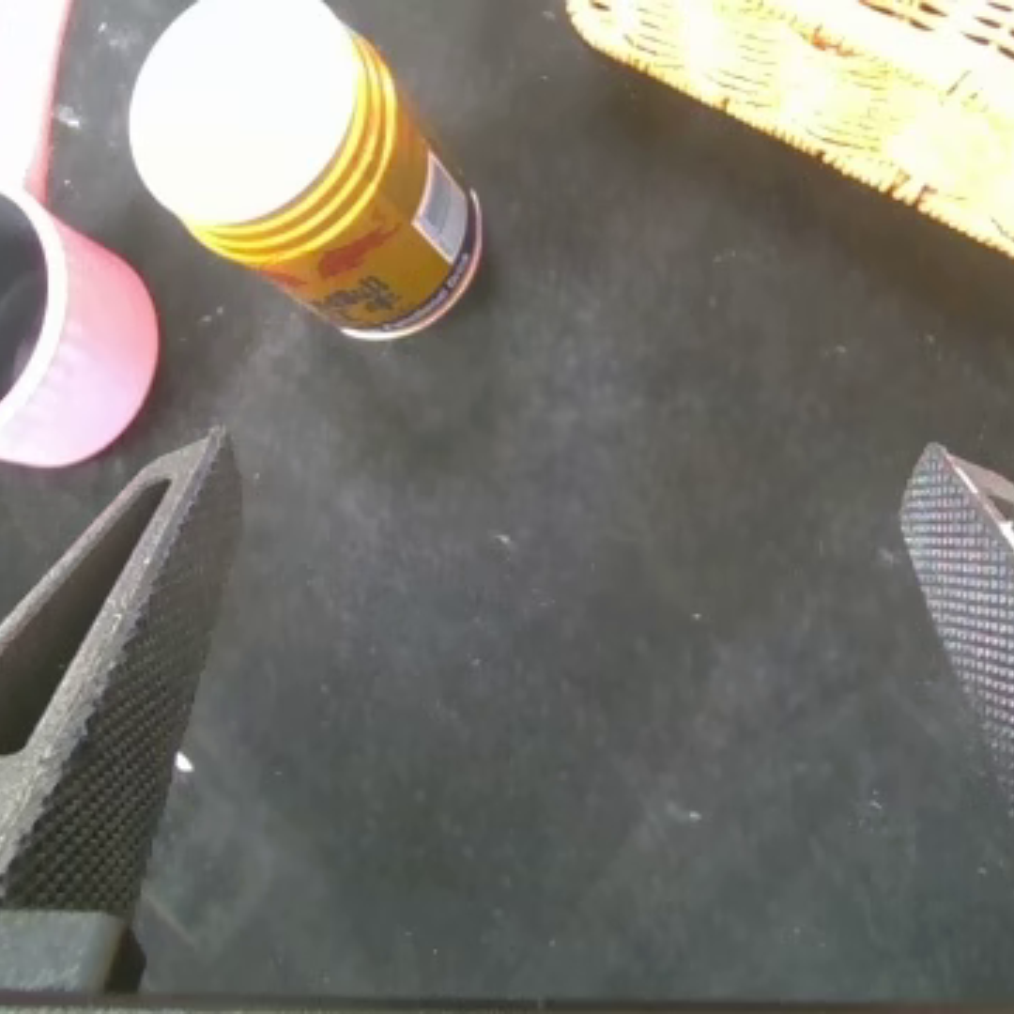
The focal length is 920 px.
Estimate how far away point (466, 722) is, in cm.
27.6
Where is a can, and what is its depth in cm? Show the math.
Pixel: (288, 159)
Endpoints: (221, 255), (394, 82)
Apparent span = √((394 − 221)² + (255 − 82)²) = 245 px
Real span ≈ 6.0 cm
Depth = focal length × real span / apparent span = 920 × 6.0 / 245 = 22.5 cm
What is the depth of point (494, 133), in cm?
29.0
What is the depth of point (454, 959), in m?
0.27
